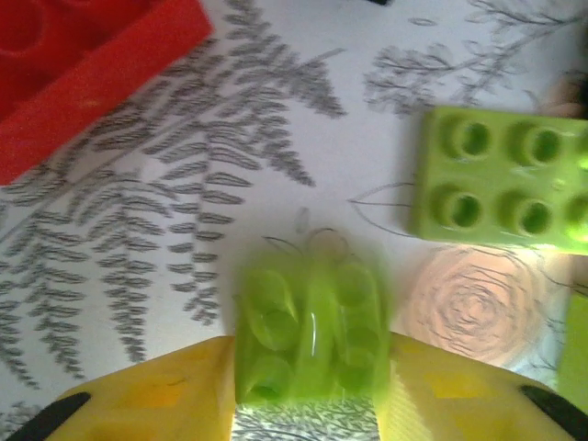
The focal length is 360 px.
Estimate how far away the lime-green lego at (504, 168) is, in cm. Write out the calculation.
Real size ~ 3.0 cm
Edges: (498, 243), (510, 113)
Apparent size = sqrt((510 - 498)**2 + (243 - 113)**2) = 131 px
Depth = focal length * real size / apparent size = 360 * 3.0 / 131 = 8.2 cm
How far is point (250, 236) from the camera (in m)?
0.09
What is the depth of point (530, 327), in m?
0.10
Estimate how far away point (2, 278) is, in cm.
9.3
